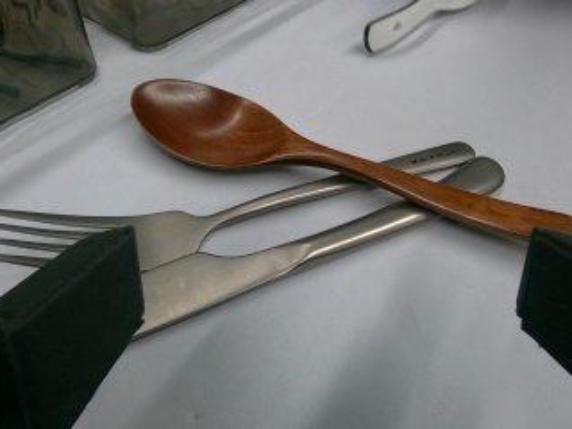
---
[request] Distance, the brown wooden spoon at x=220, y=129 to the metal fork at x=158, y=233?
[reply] 5.0 cm
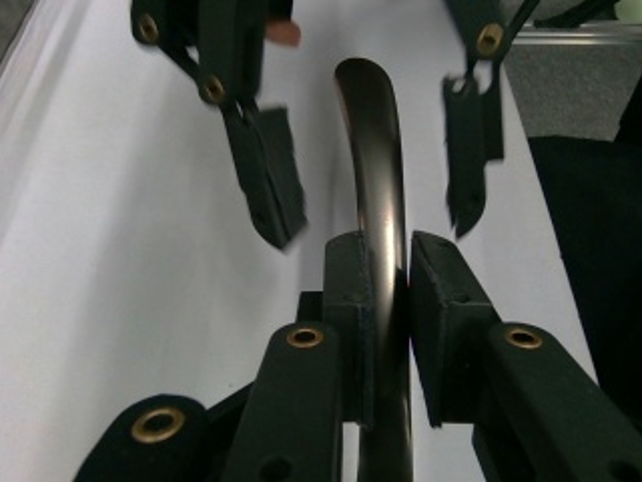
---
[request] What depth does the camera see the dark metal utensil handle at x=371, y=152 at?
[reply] 11.3 cm
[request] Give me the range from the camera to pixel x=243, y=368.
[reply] 15.9 cm
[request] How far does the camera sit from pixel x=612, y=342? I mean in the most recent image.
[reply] 23.4 cm
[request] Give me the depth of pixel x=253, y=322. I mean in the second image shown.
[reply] 16.6 cm
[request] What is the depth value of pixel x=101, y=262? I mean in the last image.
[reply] 18.2 cm
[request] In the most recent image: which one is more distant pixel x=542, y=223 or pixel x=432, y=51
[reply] pixel x=432, y=51
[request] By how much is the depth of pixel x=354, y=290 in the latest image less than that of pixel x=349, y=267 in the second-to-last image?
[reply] 6.2 cm
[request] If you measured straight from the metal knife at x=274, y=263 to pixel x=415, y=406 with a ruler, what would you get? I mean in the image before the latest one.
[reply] 6.3 cm
